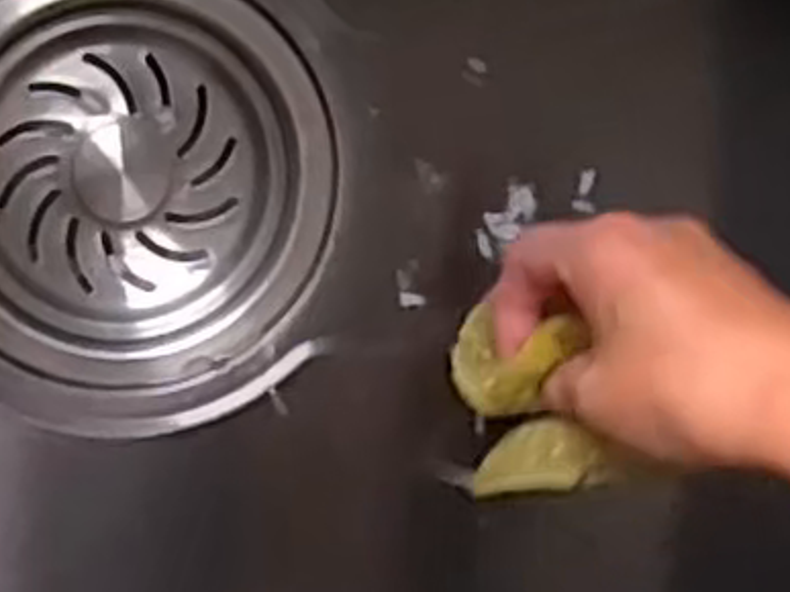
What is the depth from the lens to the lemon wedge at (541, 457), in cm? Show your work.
Opposite edges: (471, 477), (613, 465)
True size across the line of sight: about 4.7 cm
Apparent size = sqrt((613 - 471)^2 + (477 - 465)^2) = 143 px
Focal length: about 1420 px
Depth = focal length * true size / apparent size = 1420 * 4.7 / 143 = 46.7 cm
